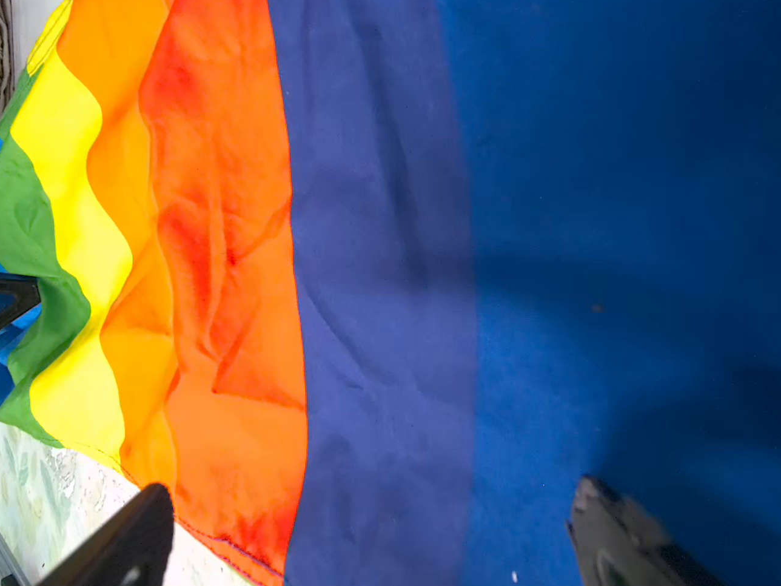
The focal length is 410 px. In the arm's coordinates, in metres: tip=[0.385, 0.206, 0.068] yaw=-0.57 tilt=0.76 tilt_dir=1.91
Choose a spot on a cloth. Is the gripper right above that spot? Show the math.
Cloth: pixel (454, 187)
Spot straight below the gripper: (440, 433)
Error right in the picture ≈ 0.008 m
Error up in the picture ≈ 0.069 m
Picture right, in the arm's axes = (cos(yaw), sin(yaw)) = (cos(-0.57), sin(-0.57)) = (0.842, -0.540)
Picture up, in the arm's axes = (-sin(yaw), cos(yaw)) = (0.540, 0.842)
Move = error right × picture right + error up × picture up = 0.008 × (0.842, -0.540) + 0.069 × (0.540, 0.842) = (0.044, 0.054) m
New position = tip + move = (0.385, 0.206) + (0.044, 0.054) = (0.429, 0.260) m
Length of the move = √(0.044² + 0.054²) = 0.070 m
Lined up (within 0.02 m)? 0.070 ≥ 0.02, so no
